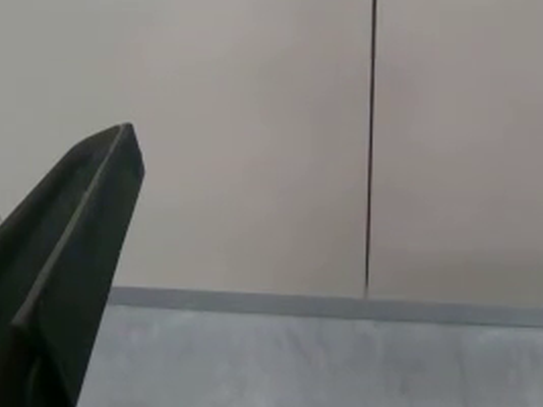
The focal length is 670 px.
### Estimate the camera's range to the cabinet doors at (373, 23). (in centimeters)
~52.7 centimeters.

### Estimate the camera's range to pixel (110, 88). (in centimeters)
~61.5 centimeters.

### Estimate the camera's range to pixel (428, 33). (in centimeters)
~52.2 centimeters.

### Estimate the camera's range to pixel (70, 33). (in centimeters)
~57.7 centimeters.

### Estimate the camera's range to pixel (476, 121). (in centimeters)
~57.8 centimeters.

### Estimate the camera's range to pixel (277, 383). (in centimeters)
~86.6 centimeters.

